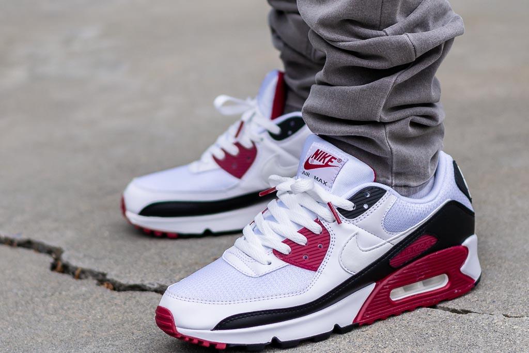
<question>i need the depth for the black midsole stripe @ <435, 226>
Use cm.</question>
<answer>79.8 cm</answer>
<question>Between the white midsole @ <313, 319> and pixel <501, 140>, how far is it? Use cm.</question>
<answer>52.9 cm</answer>
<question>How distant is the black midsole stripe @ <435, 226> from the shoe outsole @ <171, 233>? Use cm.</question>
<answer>29.7 cm</answer>
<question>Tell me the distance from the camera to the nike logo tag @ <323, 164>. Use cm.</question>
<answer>78.7 cm</answer>
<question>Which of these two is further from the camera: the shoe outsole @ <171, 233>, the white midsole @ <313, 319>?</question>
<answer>the shoe outsole</answer>
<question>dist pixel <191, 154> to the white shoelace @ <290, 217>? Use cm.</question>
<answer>48.6 cm</answer>
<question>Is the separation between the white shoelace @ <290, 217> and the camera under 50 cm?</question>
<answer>no</answer>
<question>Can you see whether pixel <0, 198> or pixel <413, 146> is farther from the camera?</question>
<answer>pixel <0, 198></answer>
